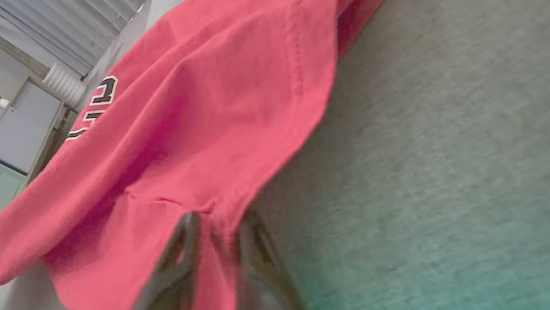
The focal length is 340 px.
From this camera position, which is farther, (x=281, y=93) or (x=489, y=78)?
(x=281, y=93)

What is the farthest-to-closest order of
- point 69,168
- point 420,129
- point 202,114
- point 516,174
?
point 69,168, point 202,114, point 420,129, point 516,174

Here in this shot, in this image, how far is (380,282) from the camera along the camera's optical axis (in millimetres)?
94

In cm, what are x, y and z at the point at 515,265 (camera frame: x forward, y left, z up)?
(8.1, -5.3, -2.5)

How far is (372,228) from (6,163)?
2678mm

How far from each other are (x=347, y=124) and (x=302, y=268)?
2.12 inches

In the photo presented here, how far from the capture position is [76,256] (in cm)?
17.7

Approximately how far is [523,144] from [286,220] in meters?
0.068

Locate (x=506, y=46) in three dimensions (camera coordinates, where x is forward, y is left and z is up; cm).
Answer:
(10.9, -6.5, 3.0)

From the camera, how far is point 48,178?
0.588ft

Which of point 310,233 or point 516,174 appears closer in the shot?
point 516,174

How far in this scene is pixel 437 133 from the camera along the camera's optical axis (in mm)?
108

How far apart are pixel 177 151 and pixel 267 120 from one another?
0.175ft

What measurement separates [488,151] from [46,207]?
0.212 meters

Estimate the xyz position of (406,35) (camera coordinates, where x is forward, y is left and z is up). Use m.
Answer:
(0.135, -0.046, 0.042)

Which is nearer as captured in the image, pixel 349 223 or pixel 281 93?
pixel 349 223

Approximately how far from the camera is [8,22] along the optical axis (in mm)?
3300

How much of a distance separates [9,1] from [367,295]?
175.65 inches

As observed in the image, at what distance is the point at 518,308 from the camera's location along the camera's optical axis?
77mm

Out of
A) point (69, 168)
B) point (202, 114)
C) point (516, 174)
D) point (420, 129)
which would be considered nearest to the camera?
point (516, 174)

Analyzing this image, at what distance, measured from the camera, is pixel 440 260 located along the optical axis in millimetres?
89

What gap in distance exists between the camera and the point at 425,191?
10.0cm

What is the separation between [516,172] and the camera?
9.1 cm
